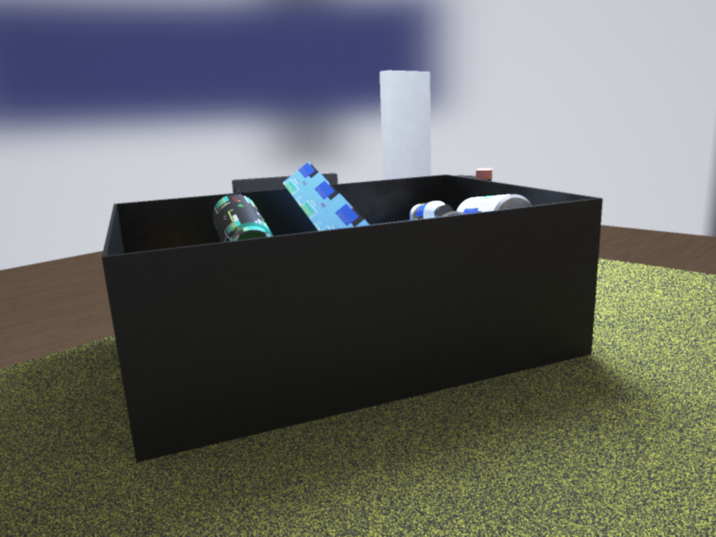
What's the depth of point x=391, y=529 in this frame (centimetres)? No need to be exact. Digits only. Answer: 47
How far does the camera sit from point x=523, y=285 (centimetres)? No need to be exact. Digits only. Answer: 71
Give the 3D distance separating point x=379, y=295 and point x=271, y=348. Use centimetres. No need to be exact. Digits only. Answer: 13
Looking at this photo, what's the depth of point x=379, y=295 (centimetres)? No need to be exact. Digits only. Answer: 64
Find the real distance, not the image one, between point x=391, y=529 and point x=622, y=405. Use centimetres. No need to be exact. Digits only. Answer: 33
